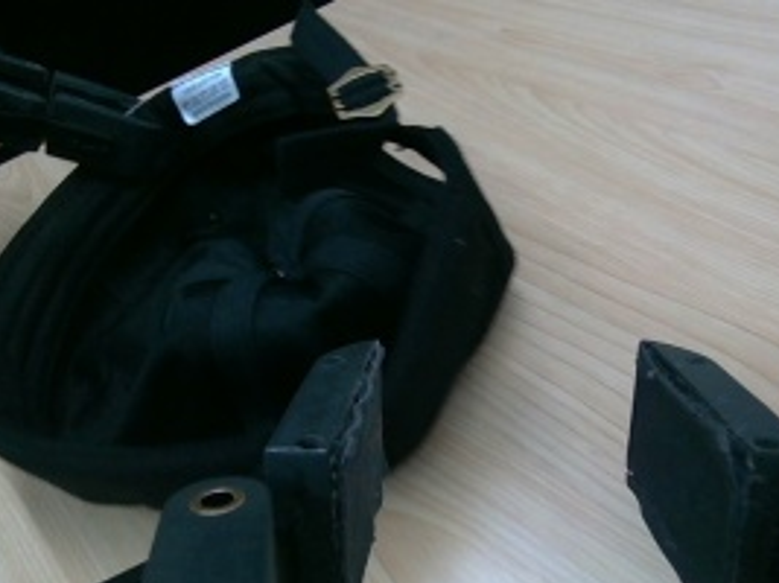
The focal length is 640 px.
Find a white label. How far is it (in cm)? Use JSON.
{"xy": [208, 94], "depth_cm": 24.7}
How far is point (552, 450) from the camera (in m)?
0.20
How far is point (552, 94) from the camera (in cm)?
34.6
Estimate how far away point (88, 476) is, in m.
0.18
